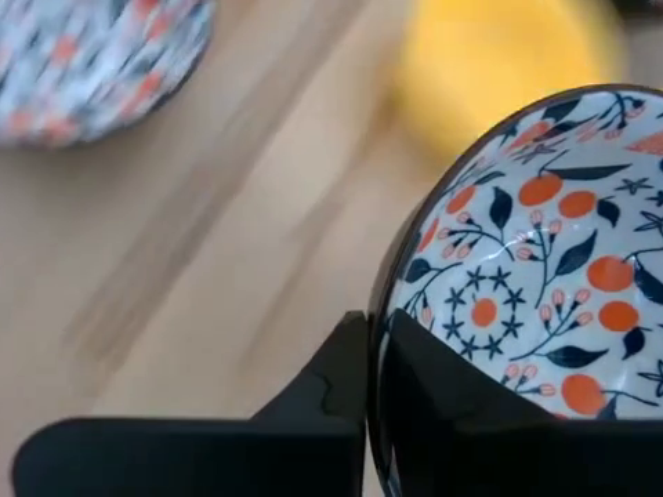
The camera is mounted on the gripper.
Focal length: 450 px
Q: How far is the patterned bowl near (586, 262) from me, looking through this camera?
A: 5.6 in.
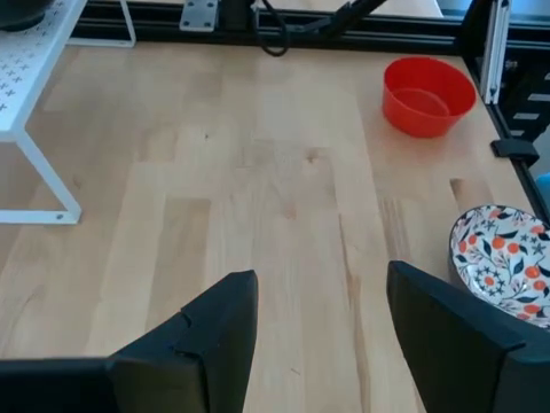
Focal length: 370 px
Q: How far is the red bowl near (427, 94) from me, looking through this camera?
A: 20.4 in.
